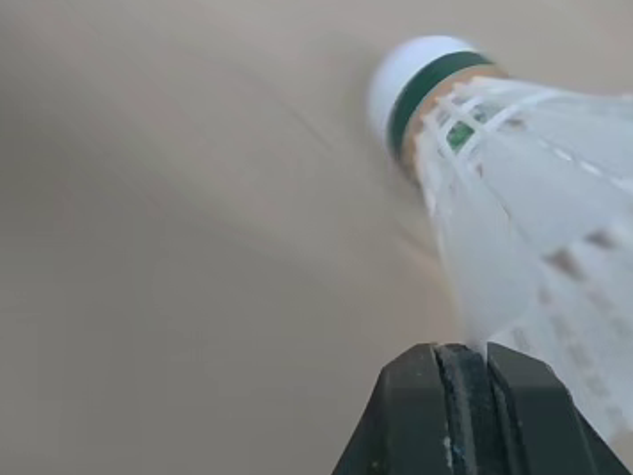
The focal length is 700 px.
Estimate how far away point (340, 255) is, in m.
0.12
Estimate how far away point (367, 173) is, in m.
0.13
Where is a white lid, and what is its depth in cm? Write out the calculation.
Position in the image: (420, 52)
Edges: (368, 118), (446, 38)
Apparent size = sqrt((446 - 368)**2 + (118 - 38)**2) = 112 px
Actual size ~ 2.3 cm
Depth = focal length * actual size / apparent size = 700 * 2.3 / 112 = 14.4 cm
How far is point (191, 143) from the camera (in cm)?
12.1
